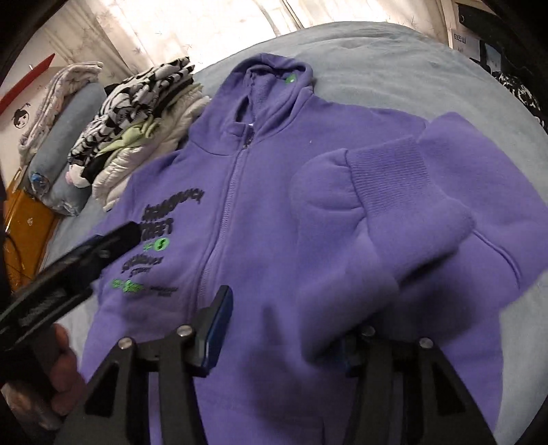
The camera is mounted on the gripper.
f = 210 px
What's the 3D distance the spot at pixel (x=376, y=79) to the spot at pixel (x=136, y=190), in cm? 48 cm.
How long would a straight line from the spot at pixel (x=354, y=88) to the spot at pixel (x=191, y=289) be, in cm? 37 cm.
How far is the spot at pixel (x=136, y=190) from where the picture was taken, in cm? 32 cm.
